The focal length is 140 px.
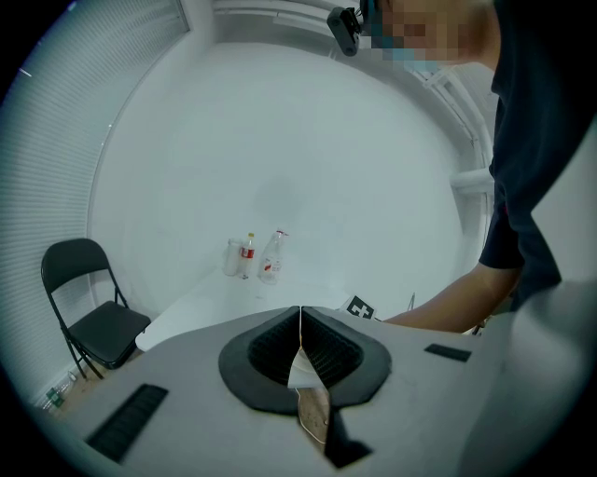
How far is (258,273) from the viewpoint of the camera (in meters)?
0.783

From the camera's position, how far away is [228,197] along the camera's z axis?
2.333 feet

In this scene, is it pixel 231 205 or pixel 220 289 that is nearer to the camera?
pixel 220 289

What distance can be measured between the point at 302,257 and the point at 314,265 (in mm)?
91

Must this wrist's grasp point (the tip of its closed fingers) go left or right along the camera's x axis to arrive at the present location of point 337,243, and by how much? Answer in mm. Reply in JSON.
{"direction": "right", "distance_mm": 227}

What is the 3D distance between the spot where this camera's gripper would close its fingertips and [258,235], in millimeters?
694

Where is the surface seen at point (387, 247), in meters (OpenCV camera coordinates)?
(0.649, 0.070, 0.939)

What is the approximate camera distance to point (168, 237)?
65.6 centimetres

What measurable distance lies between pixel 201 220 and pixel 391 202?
1252 millimetres

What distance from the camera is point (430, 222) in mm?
1024

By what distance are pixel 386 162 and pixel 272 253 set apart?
40.65 inches

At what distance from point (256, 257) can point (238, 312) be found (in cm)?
36.9

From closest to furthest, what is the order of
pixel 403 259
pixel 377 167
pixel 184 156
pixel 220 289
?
pixel 220 289 < pixel 184 156 < pixel 377 167 < pixel 403 259

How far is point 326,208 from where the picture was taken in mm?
821

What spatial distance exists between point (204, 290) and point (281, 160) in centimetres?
76.0

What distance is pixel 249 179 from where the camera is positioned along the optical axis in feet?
2.375

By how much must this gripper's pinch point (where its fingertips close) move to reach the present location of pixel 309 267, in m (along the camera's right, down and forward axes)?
(0.051, 0.129, 0.730)

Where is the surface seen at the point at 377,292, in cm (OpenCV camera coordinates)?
(59.9, 41.9, 96.6)

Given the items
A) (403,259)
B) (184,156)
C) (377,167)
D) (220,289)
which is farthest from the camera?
(403,259)

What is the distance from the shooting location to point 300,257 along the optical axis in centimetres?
82.3

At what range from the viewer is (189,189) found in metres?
0.662

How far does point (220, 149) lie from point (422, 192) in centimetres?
156.3

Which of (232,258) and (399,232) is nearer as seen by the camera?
(232,258)

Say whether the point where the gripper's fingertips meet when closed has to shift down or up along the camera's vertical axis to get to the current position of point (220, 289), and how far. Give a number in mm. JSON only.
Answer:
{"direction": "down", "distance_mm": 171}

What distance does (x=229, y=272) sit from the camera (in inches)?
27.92

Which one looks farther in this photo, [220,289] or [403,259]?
[403,259]

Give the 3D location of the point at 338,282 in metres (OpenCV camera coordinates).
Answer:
(0.256, 0.298, 0.891)
